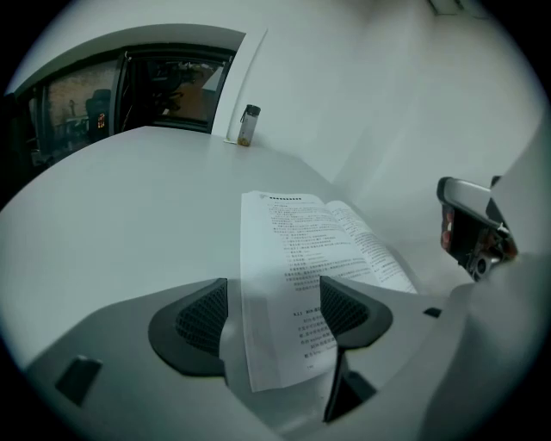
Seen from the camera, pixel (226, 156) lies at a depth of 378 mm.
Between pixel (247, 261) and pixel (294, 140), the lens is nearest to pixel (247, 261).
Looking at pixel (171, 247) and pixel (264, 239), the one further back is pixel (264, 239).
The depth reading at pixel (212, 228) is 150 mm.
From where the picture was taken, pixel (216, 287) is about 69 mm away.
